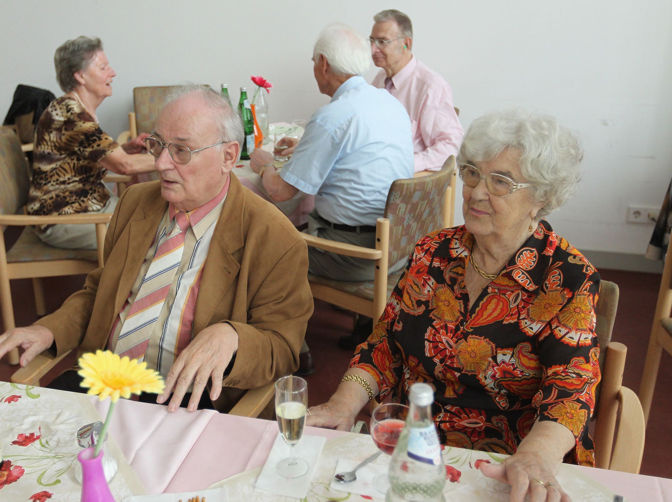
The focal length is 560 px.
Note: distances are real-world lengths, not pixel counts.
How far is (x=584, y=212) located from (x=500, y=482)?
3.22m

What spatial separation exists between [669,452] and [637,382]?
1.67ft

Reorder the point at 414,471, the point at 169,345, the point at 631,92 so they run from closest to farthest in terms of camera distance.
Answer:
1. the point at 414,471
2. the point at 169,345
3. the point at 631,92

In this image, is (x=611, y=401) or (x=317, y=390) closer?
(x=611, y=401)

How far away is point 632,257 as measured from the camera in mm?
3811

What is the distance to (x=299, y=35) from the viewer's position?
13.0 ft

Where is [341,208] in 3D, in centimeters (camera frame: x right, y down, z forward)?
(2, -19, 245)

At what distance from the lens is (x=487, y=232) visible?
1341 millimetres

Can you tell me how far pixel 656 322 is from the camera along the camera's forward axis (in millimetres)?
2146

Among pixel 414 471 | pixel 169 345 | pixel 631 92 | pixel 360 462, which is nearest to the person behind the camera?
pixel 414 471

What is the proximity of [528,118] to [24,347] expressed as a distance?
1.38 meters

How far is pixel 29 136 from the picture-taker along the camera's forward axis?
12.4 ft

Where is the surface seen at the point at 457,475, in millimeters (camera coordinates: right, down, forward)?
(212, 393, 987)

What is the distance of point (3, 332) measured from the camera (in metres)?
2.99

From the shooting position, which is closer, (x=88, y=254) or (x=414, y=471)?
(x=414, y=471)

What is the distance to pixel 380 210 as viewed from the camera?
2477mm

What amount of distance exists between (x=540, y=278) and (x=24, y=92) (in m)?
3.70

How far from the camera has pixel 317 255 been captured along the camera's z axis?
2.40m

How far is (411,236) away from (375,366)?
910mm

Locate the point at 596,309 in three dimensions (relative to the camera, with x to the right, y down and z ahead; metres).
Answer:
(0.61, 0.14, 1.33)

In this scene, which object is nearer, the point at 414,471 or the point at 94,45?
the point at 414,471

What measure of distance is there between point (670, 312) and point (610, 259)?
1.85 metres

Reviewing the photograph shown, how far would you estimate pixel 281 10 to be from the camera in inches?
155
